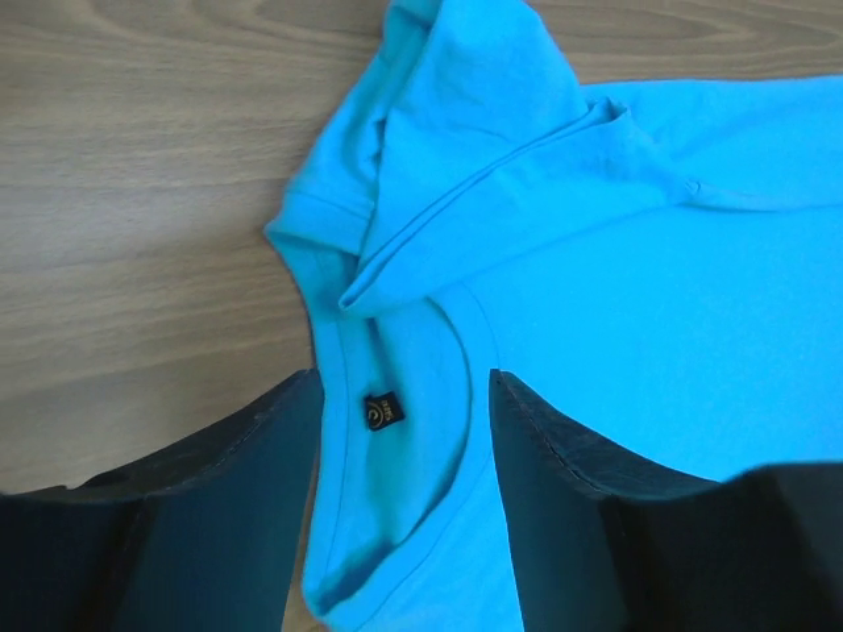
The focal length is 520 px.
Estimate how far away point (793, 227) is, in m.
0.330
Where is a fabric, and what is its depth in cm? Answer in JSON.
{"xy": [622, 244], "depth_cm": 27.9}
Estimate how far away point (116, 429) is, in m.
0.201
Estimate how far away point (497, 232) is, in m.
0.240
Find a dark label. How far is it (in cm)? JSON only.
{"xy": [385, 411], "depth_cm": 23.0}
